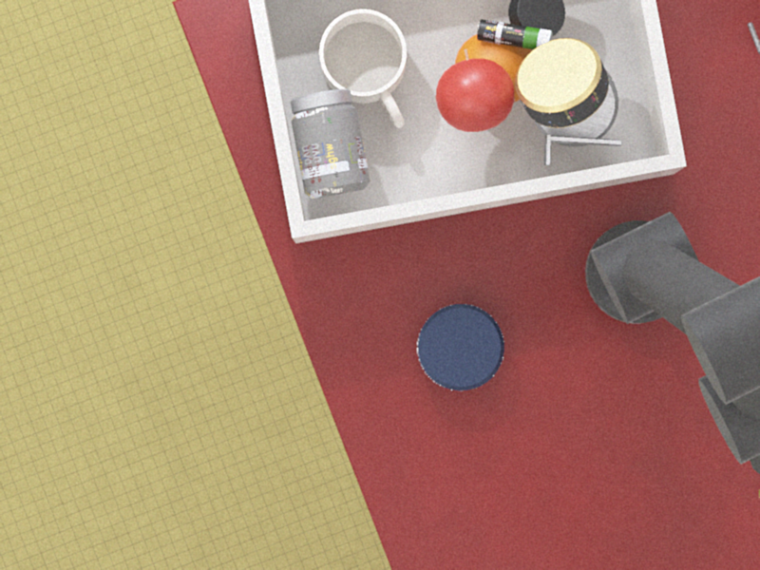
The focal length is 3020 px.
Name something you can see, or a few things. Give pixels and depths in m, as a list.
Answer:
- can (561,83): 2.845 m
- battery (512,34): 2.892 m

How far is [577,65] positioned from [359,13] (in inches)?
8.73

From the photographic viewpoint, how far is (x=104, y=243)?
153.00 inches

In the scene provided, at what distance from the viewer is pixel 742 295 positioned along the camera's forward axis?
2312 millimetres

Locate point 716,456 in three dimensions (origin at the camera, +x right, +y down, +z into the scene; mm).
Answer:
(332, 169, 2978)

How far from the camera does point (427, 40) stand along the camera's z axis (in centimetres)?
298.6

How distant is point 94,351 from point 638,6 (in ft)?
3.98

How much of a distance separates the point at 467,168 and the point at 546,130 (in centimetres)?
10.5

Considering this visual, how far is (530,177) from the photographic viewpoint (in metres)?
2.98

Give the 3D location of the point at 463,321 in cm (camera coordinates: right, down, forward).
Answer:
(8.1, 3.6, 294.6)

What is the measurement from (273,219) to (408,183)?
0.453ft

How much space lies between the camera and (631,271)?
275.7 centimetres

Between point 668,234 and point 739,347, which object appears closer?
point 739,347

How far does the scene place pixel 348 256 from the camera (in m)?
2.98

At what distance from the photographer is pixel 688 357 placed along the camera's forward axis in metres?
2.98

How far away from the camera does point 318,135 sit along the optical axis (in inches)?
112.47

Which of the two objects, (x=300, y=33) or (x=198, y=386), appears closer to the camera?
(x=300, y=33)

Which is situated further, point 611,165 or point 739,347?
point 611,165
